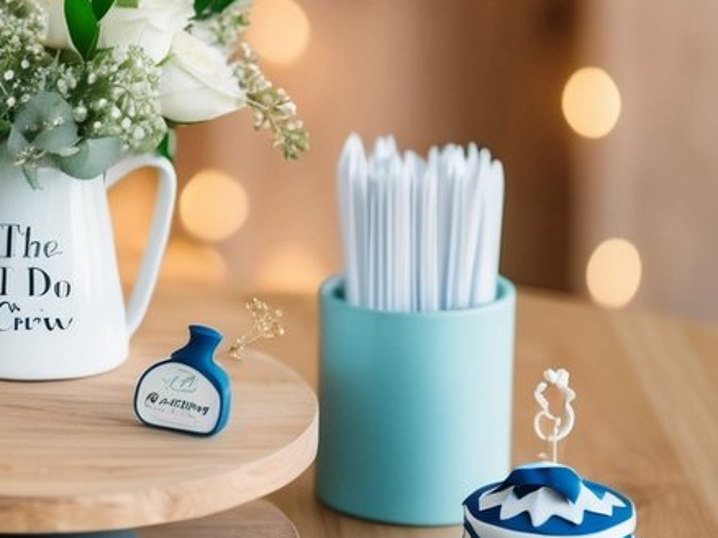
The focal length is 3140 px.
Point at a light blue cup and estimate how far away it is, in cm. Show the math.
Position in the image: (412, 407)
Edges: (374, 520), (499, 279)
Size in the image = sqrt((499 - 374)**2 + (520 - 279)**2) = 271 px
True size ~ 15.1 cm
Distance = focal length * true size / size in the image = 3140 * 15.1 / 271 = 175.0 cm
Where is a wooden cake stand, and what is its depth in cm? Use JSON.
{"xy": [23, 510], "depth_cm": 152.1}
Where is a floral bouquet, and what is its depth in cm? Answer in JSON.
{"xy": [35, 53], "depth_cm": 166.2}
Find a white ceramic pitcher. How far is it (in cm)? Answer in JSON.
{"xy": [45, 274], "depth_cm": 168.2}
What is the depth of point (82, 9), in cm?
165.0
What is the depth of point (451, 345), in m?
1.733
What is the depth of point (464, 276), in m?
1.745
